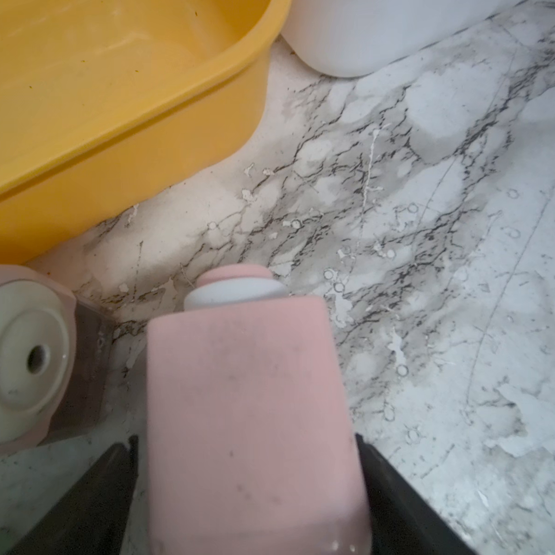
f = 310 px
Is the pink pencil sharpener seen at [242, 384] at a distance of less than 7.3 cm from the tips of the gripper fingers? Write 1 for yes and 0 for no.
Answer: 1
